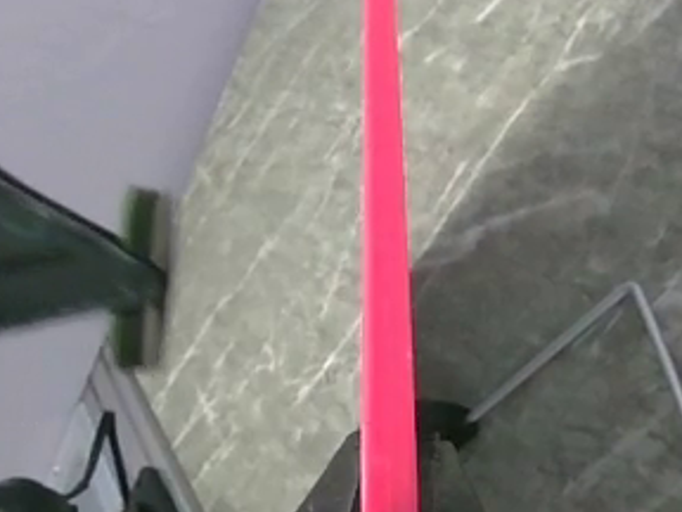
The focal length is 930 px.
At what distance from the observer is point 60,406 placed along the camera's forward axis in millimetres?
893

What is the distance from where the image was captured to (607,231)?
0.40 m

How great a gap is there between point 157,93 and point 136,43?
43 mm

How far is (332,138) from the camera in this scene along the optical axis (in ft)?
2.06

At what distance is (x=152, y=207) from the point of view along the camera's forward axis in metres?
0.37

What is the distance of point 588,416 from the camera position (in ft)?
1.23

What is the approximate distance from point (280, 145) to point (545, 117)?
0.28m

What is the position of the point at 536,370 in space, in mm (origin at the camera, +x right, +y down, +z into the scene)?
(88, 51, 409)

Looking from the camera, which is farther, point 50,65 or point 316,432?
point 50,65

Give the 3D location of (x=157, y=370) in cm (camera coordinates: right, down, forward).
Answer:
(-14.9, 9.5, 77.7)

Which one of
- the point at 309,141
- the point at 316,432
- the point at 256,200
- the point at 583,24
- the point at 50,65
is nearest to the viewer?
the point at 583,24

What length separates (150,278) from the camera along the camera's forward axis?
37.1 centimetres

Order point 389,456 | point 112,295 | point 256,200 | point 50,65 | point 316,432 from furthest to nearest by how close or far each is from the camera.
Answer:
point 50,65
point 256,200
point 316,432
point 112,295
point 389,456

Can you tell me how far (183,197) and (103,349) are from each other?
0.17 metres

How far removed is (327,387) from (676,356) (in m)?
0.25

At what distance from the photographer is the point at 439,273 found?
1.606ft

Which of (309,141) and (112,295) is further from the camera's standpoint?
(309,141)

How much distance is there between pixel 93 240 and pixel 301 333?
24.3 centimetres

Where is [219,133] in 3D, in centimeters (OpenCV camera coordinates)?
(-9.9, -9.9, 79.7)

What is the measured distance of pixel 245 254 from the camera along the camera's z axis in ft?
2.27

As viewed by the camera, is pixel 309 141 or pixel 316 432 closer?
pixel 316 432

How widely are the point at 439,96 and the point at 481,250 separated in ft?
0.37

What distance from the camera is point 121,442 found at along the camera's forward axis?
30.88 inches
